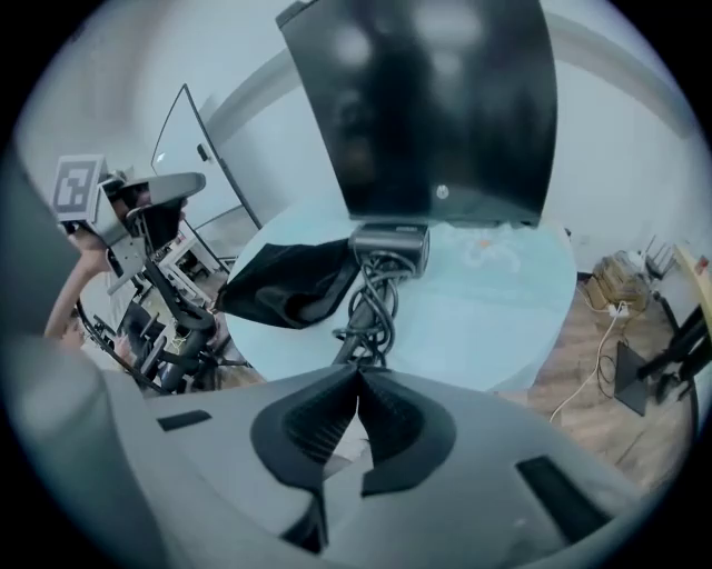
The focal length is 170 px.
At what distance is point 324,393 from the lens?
0.072 meters

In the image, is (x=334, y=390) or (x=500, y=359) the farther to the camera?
(x=500, y=359)

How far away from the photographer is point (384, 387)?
3.04 inches

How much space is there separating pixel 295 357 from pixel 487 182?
1.276 feet

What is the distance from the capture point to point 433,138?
0.636ft

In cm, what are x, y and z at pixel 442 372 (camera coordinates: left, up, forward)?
(-8.4, -9.0, 14.4)

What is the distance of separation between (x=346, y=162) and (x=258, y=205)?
1303mm

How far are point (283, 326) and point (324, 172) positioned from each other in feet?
3.102

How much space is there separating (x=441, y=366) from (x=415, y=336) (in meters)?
0.043

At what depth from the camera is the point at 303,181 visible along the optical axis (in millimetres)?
946

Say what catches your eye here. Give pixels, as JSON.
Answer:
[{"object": "hair dryer", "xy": [389, 247]}, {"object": "bag", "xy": [284, 282]}, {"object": "cord", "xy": [374, 300]}]

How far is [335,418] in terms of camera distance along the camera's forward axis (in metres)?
0.079

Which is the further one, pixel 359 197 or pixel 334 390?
pixel 359 197

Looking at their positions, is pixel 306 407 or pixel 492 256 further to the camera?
pixel 492 256

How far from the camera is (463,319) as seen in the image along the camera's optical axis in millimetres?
173

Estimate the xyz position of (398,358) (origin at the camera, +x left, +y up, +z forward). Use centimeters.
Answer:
(-4.4, -8.2, 16.7)

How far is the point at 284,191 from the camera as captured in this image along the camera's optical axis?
41.21 inches

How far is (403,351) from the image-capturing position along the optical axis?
171 millimetres
